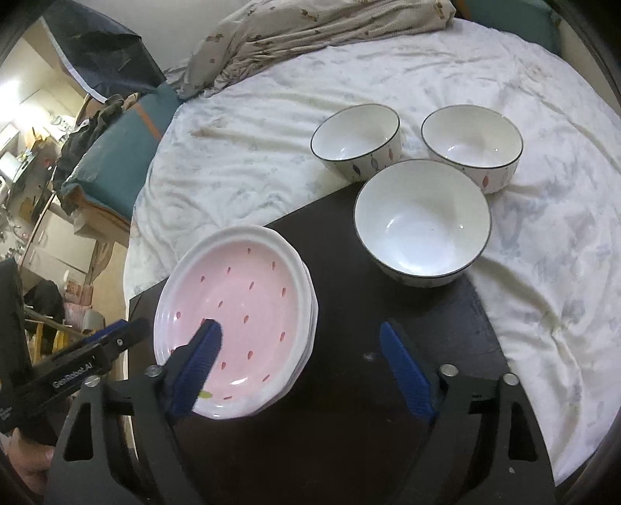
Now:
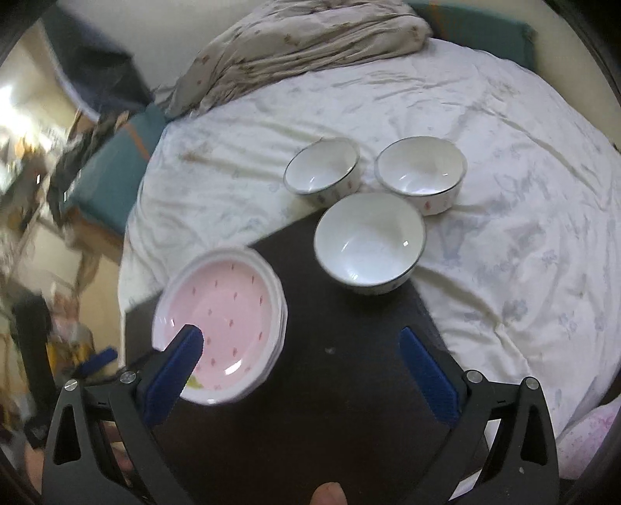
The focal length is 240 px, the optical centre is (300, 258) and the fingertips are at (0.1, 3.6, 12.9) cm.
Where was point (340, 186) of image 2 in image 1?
[380, 155]
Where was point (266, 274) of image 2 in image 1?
[290, 259]
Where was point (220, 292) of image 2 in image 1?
[233, 281]
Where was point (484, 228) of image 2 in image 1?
[542, 214]
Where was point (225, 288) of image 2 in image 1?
[239, 276]
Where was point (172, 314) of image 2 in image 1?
[176, 305]
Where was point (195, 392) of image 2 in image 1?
[202, 401]
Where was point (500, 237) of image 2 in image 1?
[559, 224]
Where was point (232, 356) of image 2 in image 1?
[246, 360]
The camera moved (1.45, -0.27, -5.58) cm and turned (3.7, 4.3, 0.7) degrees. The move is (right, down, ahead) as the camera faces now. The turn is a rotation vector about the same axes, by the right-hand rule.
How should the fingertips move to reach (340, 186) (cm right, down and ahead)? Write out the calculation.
Match in image 1: (380, 155)
Lens distortion: too large to triangulate
Estimated depth ≈ 29.2 cm
Right of the camera ≈ 5.0 cm
Down from the camera ≈ -9.1 cm
From the fingertips = (right, down, depth) - fingertips = (5.0, -9.1, 29.2) - (0.1, 3.6, 12.9) = (4.9, -12.7, 16.3) cm
Would closing now pinch that exact spot? no
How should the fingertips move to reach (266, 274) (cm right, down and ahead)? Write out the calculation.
Match in image 1: (290, 259)
Lens distortion: small
Without the rotation = (290, 259) rotated by (-3.7, -4.3, -0.7) degrees = (272, 275)
Shift in x = 272 - 266 = 6 px, too small to triangulate
Estimated depth ≈ 26.6 cm
Right of the camera = (x - centre x) · depth / focal length = (266 - 300) · 26.6 / 240 = -3.8 cm
Down from the camera = (y - centre y) · depth / focal length = (274 - 258) · 26.6 / 240 = 1.8 cm
From the fingertips = (right, down, depth) - fingertips = (-3.8, 1.8, 26.6) - (0.1, 3.6, 12.9) = (-3.9, -1.8, 13.7) cm
Would closing now pinch that exact spot? no
